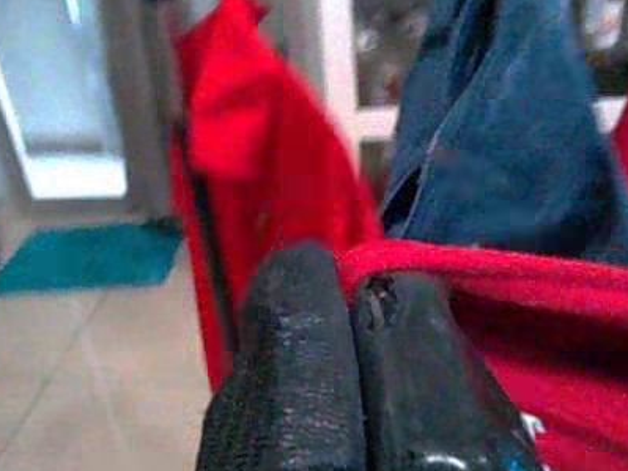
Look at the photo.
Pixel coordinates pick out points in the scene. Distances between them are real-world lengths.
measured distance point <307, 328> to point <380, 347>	0.8 centimeters
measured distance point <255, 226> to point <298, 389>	61.0 centimeters
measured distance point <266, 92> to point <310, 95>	4.6 centimeters
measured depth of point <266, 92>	55.6 centimeters
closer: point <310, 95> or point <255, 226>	point <310, 95>
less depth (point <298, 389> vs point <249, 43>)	point <298, 389>
